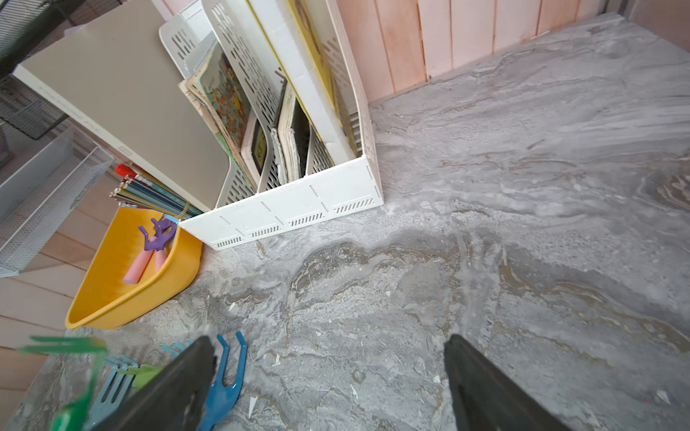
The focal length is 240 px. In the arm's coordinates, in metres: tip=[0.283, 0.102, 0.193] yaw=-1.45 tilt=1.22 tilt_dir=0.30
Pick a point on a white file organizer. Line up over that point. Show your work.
White file organizer: pixel (341, 190)
Spot straight below the gripper: (420, 400)
Gap right in the image ≈ -0.046 m
Gap up in the image ≈ 0.220 m
Image right, in the arm's axes = (cos(yaw), sin(yaw)) = (cos(-1.45), sin(-1.45)) = (0.121, -0.993)
Image up, in the arm's axes = (-sin(yaw), cos(yaw)) = (0.993, 0.121)
Move = gap right × image right + gap up × image up = -0.046 × (0.121, -0.993) + 0.220 × (0.993, 0.121) = (0.213, 0.072) m
New position = tip + move = (0.283, 0.102) + (0.213, 0.072) = (0.496, 0.174) m
Distance to move = √(0.213² + 0.072²) = 0.225 m
Already lined up (within 0.02 m)? 0.225 ≥ 0.02, so no
